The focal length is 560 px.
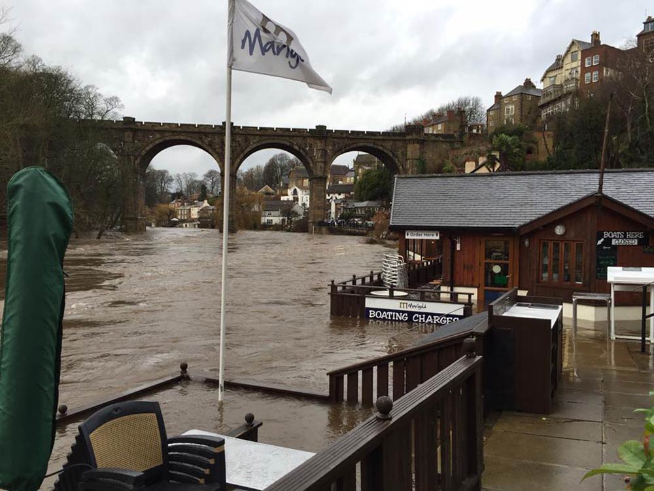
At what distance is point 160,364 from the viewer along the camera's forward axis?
1152 centimetres

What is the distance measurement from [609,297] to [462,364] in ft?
22.2

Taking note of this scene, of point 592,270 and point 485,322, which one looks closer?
point 485,322

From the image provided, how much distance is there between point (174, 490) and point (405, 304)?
12.0 m

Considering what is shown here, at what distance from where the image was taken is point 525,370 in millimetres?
5785

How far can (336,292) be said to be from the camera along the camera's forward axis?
16516mm

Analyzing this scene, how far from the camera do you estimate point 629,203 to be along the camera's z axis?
14.7m

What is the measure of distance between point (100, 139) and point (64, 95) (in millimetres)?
6187

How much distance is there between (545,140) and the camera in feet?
240

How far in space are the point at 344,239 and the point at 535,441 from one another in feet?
215

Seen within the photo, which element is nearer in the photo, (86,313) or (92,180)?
(86,313)

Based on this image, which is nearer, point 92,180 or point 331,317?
point 331,317

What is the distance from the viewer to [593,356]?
909 cm

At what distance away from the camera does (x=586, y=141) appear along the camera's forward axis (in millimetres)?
54750

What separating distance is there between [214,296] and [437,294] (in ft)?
30.8

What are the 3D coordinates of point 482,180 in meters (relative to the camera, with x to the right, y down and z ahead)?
(5.12, -2.15, 18.52)

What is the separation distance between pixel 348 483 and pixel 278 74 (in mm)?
6168

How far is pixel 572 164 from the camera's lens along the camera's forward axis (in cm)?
5606

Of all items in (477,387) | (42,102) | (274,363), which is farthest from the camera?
(42,102)

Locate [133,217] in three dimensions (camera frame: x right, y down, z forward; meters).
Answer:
(-26.27, -3.77, 76.06)

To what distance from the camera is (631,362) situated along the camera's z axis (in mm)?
8539

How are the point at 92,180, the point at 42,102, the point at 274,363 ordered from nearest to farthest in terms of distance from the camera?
the point at 274,363
the point at 42,102
the point at 92,180

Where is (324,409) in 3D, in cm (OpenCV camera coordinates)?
(-4, 216, 739)
